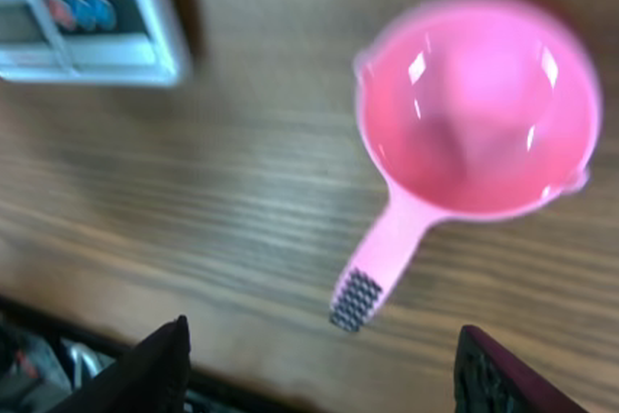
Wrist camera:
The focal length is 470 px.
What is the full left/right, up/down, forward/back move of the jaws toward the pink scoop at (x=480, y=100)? Right: 54 mm, up: 27 mm, forward: 86 mm
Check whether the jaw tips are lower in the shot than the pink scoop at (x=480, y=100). Yes
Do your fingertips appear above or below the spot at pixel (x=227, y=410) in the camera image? Above
